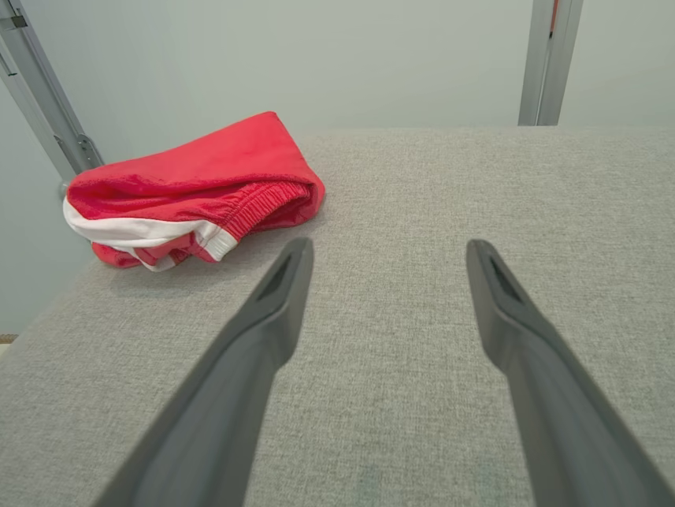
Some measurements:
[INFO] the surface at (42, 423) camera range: 21 centimetres.
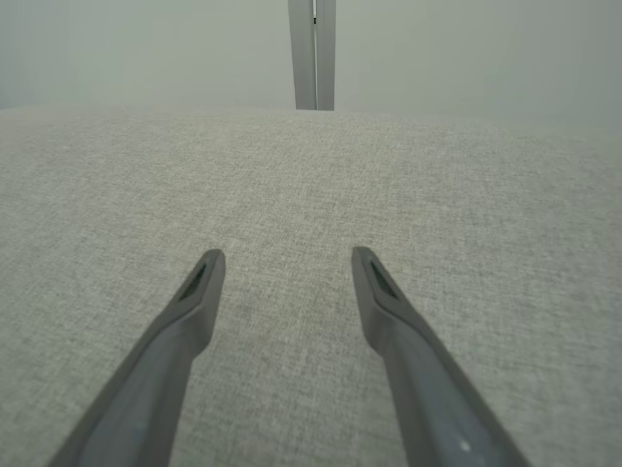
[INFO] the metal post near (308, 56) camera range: 53 centimetres.
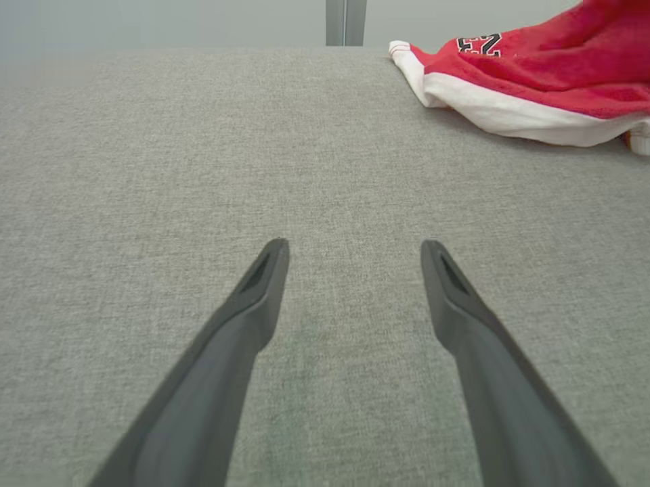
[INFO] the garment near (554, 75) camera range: 20 centimetres.
